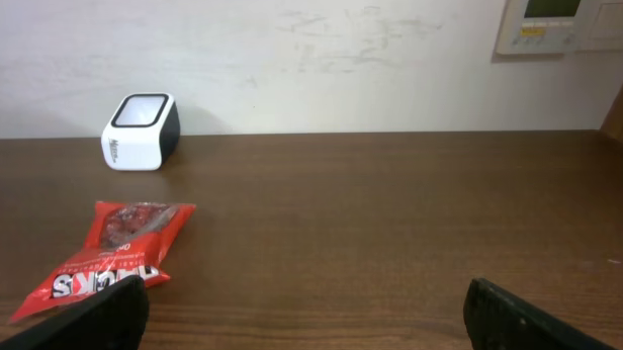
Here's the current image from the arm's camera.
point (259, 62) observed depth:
56 centimeters
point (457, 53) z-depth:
57 centimeters
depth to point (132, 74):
57 centimeters
